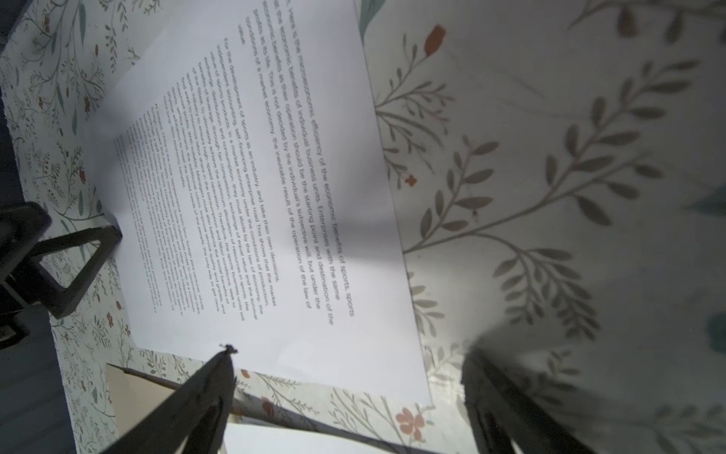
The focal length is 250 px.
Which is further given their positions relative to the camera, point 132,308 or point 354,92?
point 132,308

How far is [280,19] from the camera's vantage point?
0.117 meters

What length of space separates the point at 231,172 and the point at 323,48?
0.082 meters

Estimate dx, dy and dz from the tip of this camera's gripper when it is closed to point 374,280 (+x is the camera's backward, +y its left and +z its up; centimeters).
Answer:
(-1.6, -1.1, 2.7)

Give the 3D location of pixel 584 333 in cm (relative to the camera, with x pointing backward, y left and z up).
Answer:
(-7.7, -7.1, -3.2)

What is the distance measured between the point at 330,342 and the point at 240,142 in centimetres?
11.1

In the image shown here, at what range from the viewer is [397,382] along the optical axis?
0.364ft

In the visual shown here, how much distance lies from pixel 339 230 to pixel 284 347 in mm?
76

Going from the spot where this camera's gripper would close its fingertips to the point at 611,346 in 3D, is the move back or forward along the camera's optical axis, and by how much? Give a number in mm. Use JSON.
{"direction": "back", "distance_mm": 20}

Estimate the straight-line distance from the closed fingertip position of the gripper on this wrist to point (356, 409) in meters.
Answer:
0.047

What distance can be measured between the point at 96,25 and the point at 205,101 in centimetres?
15.6

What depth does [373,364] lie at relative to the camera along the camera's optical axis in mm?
116

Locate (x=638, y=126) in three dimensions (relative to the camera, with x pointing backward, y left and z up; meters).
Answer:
(-0.066, -0.075, 0.023)

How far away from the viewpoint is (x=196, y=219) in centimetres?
17.3

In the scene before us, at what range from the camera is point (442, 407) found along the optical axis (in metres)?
0.102

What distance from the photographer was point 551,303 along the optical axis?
0.080 m

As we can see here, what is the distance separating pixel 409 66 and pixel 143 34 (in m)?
0.196

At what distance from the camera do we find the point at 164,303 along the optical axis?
0.212 m

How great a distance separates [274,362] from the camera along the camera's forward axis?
151mm

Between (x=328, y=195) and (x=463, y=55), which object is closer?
(x=463, y=55)

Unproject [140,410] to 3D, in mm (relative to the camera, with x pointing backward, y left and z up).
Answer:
(-273, 226, -191)

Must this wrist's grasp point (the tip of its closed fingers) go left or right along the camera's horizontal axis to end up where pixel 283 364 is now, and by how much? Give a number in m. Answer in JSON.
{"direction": "left", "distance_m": 0.038}

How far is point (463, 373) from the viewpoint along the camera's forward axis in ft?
0.310

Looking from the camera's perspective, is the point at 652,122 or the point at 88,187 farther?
the point at 88,187

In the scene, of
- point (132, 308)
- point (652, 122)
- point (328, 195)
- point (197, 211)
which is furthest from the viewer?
point (132, 308)

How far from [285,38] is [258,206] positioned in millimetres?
78

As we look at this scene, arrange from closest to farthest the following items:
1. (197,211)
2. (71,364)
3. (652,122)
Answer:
(652,122), (197,211), (71,364)
